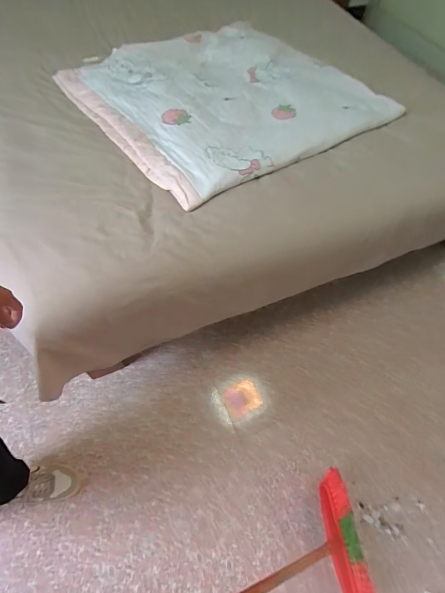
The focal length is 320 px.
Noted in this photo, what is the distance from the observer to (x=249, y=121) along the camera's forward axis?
1072 mm

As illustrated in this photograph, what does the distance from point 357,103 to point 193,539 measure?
148.2 cm

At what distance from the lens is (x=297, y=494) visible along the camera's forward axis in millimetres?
989

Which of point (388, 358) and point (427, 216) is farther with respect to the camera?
point (388, 358)

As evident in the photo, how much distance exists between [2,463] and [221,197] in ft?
2.960

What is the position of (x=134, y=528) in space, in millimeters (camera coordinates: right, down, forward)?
(-253, 663, 923)

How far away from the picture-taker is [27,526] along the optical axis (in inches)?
35.43

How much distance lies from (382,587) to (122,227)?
1208 mm

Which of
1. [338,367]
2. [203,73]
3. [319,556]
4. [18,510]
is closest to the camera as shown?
[319,556]

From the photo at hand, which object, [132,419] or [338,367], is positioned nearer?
[132,419]

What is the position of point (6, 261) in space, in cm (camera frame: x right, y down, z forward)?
(-50.5, -8.2, 75.5)

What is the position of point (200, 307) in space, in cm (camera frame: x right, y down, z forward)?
(-5.6, 2.7, 81.8)

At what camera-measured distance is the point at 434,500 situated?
1.013m

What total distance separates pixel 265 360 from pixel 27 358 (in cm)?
84.4

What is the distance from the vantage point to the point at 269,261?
2.826ft

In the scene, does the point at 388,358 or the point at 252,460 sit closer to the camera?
the point at 252,460

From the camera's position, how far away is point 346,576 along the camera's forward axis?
2.607 feet

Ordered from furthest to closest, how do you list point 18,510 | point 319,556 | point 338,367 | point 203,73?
point 338,367 → point 203,73 → point 18,510 → point 319,556

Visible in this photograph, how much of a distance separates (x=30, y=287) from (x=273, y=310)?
85.0cm

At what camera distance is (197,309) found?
82.4cm

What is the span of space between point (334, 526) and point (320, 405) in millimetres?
360

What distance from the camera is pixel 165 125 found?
0.967 m

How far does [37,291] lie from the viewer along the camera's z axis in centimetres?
74.6
